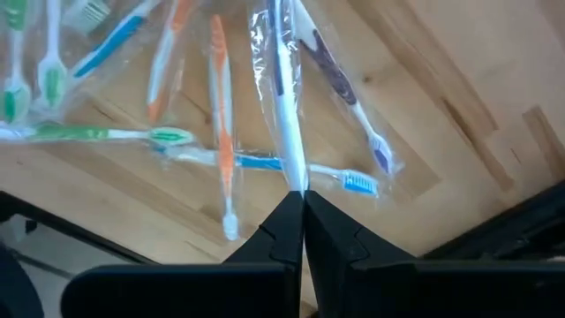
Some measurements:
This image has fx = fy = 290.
- deeper of point (35, 226) and point (60, 35): Point (35, 226)
- point (35, 226) to point (479, 127) dist: 16 inches
- point (550, 54) observed depth: 8 inches
- range to point (120, 188): 10 inches
- point (479, 127)/point (71, 248) farther from lens: Point (71, 248)
- camera-to-point (378, 167) distance: 10 inches
